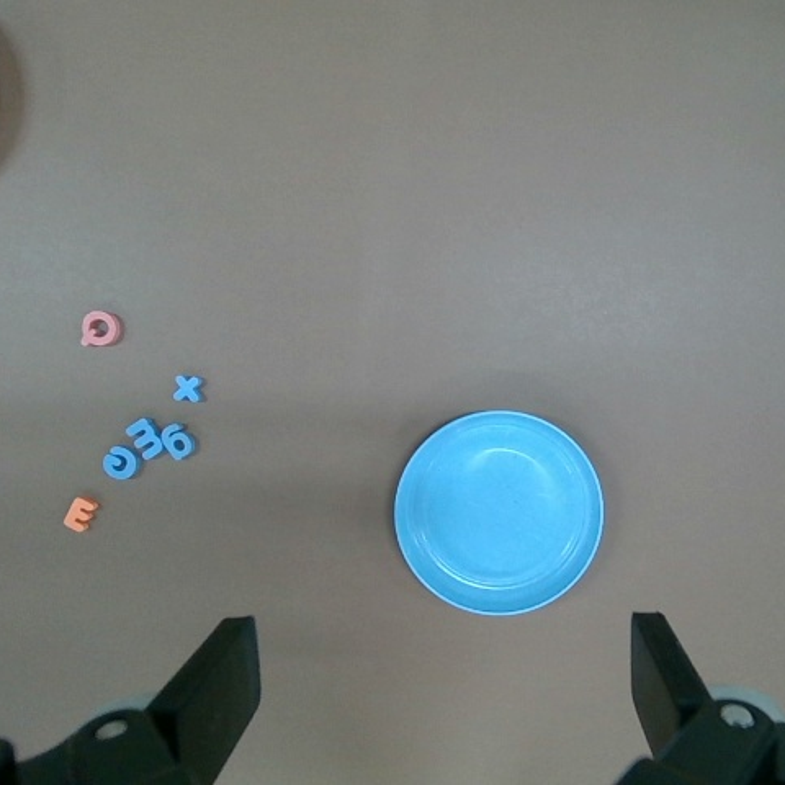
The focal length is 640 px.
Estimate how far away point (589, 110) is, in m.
0.593
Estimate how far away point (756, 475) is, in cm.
62.0
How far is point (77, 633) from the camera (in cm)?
62.8
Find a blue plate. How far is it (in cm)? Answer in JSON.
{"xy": [499, 499], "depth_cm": 61.8}
